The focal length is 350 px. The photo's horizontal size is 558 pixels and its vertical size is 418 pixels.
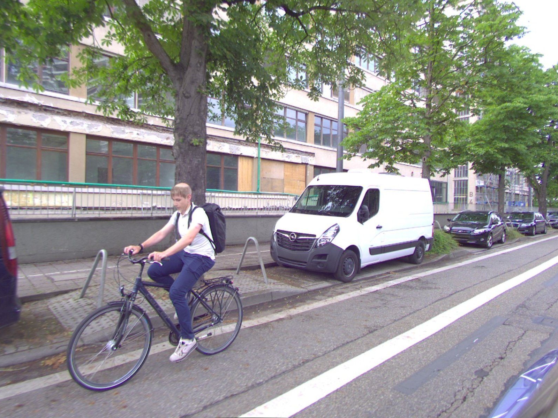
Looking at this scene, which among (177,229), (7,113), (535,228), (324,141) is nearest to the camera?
(177,229)

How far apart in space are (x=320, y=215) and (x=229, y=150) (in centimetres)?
1571

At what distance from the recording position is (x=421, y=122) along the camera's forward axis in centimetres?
1193

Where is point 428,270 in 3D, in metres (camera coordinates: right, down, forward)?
(3.78, 1.50, 9.14)

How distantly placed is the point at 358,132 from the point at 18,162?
62.7 ft

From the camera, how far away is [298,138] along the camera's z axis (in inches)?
1087

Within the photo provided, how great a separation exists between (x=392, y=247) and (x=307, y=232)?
257 centimetres

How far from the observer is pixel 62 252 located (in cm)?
790

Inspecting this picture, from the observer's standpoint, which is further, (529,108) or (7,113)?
(529,108)

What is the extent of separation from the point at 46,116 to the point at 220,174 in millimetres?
10167

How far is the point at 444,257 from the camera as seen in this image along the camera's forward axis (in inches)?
448

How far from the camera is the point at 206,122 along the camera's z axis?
5.67 m

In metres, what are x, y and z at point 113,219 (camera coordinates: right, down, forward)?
(-4.29, 0.26, 8.69)

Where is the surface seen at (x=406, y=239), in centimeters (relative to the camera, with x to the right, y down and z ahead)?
(335, 78, 943)

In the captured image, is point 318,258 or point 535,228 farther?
point 535,228

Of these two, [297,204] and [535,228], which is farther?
[535,228]

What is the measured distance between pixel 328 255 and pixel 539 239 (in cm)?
1713

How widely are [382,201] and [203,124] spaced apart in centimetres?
490

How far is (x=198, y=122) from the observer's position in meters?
5.53

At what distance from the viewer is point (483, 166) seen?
800 inches

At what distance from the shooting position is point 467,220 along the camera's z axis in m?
17.1

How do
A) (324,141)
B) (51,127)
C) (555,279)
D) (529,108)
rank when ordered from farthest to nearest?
(324,141), (529,108), (51,127), (555,279)

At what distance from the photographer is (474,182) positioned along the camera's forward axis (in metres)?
46.9
